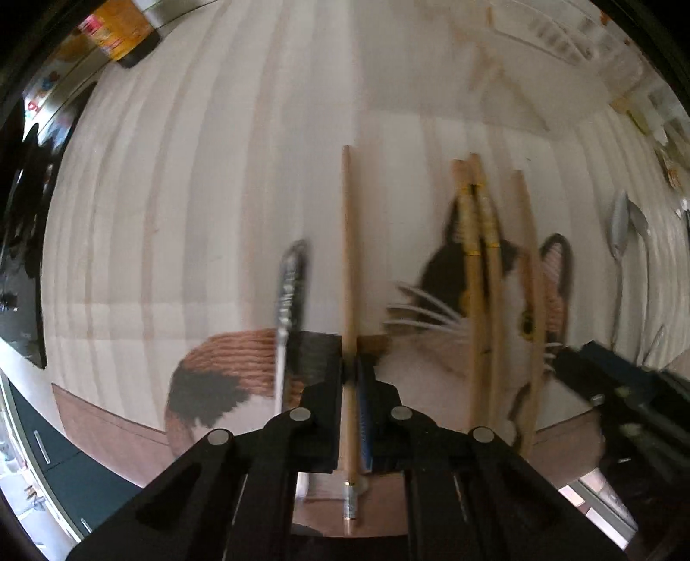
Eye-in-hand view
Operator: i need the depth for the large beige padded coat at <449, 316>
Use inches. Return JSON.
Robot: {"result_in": null}
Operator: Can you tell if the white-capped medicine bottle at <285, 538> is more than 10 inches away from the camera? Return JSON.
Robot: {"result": null}
